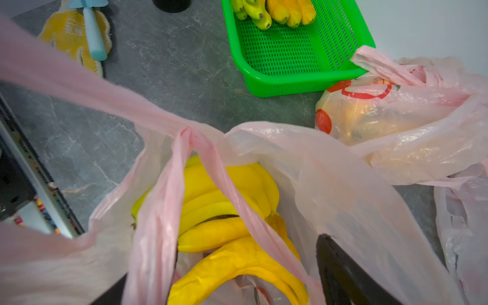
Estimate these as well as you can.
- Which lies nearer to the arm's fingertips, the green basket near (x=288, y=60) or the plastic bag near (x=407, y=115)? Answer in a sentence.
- Comparing distances from the fingertips to the green basket near (x=288, y=60) and to the plastic bag near (x=407, y=115), the shorter one belongs to the plastic bag.
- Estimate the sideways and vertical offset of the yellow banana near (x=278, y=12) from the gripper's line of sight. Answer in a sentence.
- Centering the claw on the yellow banana near (x=278, y=12) means moving it 0.068 m right and 0.169 m up.
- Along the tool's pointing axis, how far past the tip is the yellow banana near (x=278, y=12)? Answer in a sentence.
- The approach depth from the fingertips to the yellow banana near (x=278, y=12) is about 0.391 m.
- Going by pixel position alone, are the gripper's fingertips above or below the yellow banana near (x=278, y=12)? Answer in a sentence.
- In the picture, the gripper's fingertips are below the yellow banana near (x=278, y=12).
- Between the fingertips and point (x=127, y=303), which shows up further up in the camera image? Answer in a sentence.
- In the camera image, the fingertips appear further up.
